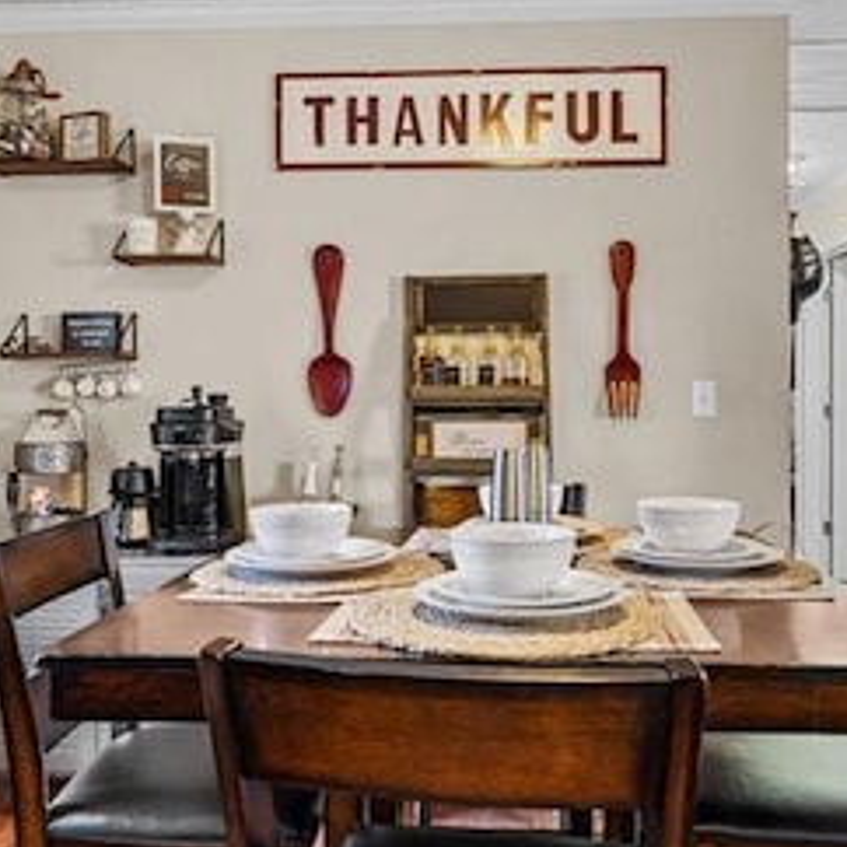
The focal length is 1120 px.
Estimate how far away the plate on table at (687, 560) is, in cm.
165.7
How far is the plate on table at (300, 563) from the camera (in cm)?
164.3
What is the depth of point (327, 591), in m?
1.584
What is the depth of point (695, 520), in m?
1.682
